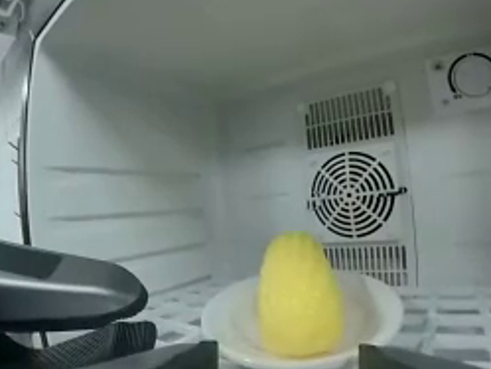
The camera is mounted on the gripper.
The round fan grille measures 8 cm across.
